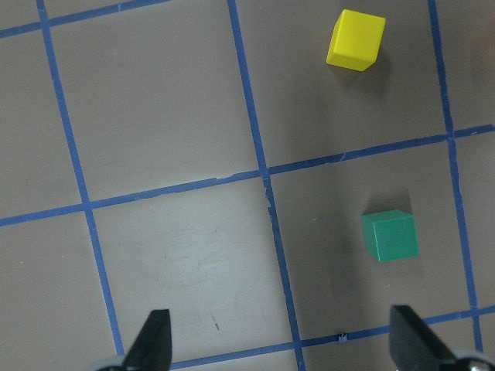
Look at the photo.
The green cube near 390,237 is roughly 2.4 inches across.
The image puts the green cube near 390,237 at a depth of 16.6 inches.
